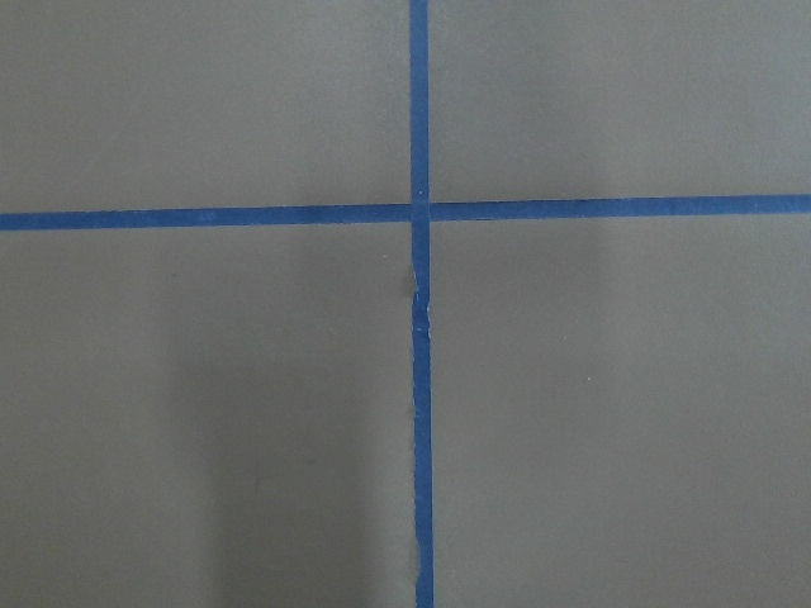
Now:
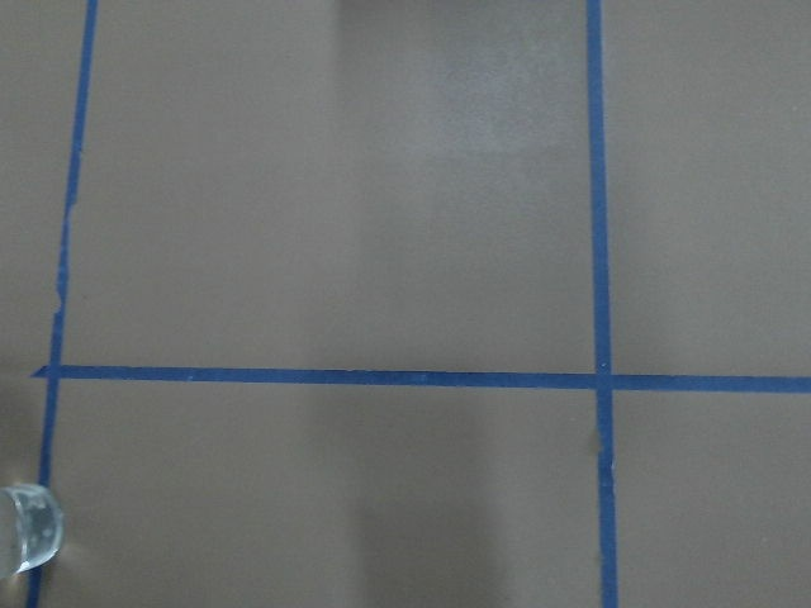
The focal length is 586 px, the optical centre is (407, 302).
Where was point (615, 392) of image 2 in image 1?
[432, 221]
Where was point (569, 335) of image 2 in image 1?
[384, 160]
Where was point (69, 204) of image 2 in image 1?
out of view
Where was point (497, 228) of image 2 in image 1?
[298, 31]
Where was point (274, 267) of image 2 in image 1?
[22, 86]
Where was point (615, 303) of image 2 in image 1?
[436, 120]
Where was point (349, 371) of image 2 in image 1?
[122, 213]
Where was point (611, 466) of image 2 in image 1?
[429, 310]
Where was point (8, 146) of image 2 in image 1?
out of view
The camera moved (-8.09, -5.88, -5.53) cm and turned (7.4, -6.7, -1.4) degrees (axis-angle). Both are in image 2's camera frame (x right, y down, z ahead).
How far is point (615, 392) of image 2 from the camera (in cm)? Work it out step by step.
Match in image 1: (432, 221)
Lens distortion: small
Corrected for the turn = (432, 221) rotated by (-7.4, 6.7, 1.4) degrees = (502, 298)
Disparity in x = 502 - 615 = -113 px
Pixels from centre = 502 - 407 = 95 px
Depth = (focal length * move right - pixels from centre * move ahead) / disparity = (586 * (-8.09) - 95 * (-5.53)) / (-113) = (-4740.74 - (-525.35)) / (-113) = -4215.39 / (-113) = 37.3 cm
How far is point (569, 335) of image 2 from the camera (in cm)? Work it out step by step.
Match in image 1: (384, 160)
Lens distortion: small
Corrected for the turn = (384, 160) rotated by (-7.4, 6.7, 1.4) degrees = (455, 238)
Disparity in x = 455 - 569 = -114 px
Pixels from centre = 455 - 407 = 48 px
Depth = (focal length * move right - pixels from centre * move ahead) / disparity = (586 * (-8.09) - 48 * (-5.53)) / (-114) = (-4740.74 - (-265.44)) / (-114) = -4475.3 / (-114) = 39.3 cm
